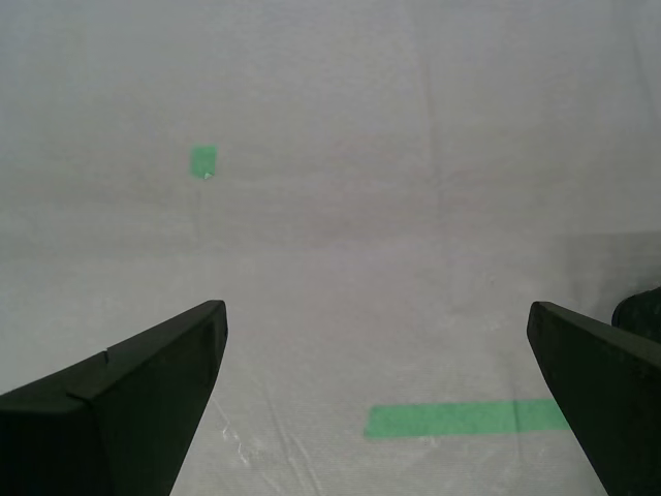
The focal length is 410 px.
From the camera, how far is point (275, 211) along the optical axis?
0.956 ft

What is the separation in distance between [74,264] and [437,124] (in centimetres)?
28.3

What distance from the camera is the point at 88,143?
1.003ft

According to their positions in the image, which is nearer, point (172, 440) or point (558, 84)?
point (172, 440)

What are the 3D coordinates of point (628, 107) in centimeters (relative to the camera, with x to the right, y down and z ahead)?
(22.9, -11.4, 31.5)

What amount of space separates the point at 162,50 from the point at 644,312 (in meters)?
0.396

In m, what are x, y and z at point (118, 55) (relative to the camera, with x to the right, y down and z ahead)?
(-0.179, -0.160, 0.326)

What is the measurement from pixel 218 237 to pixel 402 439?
0.596ft

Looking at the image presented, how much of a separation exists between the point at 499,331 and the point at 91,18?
1.333ft

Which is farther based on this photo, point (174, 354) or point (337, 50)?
point (337, 50)

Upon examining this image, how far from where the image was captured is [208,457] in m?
0.248

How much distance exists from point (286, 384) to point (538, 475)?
16.5 cm

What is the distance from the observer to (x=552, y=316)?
95mm

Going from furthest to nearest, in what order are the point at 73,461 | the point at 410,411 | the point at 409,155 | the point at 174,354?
the point at 409,155 > the point at 410,411 > the point at 174,354 > the point at 73,461

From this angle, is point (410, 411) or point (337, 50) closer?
point (410, 411)

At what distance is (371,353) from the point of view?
0.265 metres

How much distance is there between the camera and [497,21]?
336mm

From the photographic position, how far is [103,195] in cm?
29.4

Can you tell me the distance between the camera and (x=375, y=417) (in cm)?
25.5

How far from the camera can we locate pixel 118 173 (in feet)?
0.981

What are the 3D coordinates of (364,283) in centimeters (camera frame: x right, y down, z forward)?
(1.8, 2.2, 27.8)

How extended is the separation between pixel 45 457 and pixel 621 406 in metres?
0.093

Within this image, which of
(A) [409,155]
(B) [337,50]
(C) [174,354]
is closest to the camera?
(C) [174,354]
